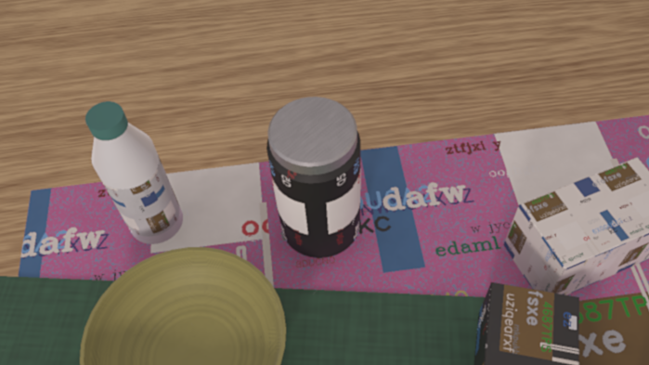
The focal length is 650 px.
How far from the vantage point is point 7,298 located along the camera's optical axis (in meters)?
0.604

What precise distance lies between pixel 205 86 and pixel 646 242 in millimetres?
1194

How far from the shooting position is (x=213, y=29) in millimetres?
1683

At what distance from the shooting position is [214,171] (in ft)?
2.230

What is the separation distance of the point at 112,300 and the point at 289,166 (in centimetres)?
20.0

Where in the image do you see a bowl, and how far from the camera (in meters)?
(183, 343), 0.568 meters

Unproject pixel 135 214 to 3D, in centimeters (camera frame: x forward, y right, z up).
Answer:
(58.7, -17.1, -2.9)

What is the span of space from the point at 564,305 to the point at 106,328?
0.379 m

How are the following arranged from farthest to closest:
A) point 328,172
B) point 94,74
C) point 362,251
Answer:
1. point 94,74
2. point 362,251
3. point 328,172

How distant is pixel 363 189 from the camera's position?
2.163ft

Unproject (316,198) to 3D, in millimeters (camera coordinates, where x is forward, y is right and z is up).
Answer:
(525, -7, -13)

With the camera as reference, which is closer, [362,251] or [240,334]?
[240,334]

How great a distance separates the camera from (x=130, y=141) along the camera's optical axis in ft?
1.743

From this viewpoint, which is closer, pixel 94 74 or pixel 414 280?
pixel 414 280

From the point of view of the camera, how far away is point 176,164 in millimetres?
1440

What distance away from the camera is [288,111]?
52.3 cm

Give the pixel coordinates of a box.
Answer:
[592, 228]

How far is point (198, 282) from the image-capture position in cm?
58.7

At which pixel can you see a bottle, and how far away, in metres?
[133, 175], 0.542 metres

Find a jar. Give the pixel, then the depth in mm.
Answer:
[316,175], 506 mm

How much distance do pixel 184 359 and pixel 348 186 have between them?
8.20 inches
